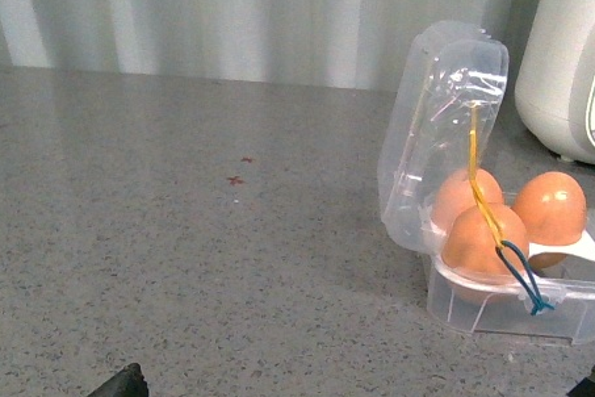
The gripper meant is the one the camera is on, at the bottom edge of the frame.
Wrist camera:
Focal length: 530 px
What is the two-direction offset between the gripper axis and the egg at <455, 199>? right: 6.6 cm / down: 3.5 cm
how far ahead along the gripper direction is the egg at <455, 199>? 18.1 cm
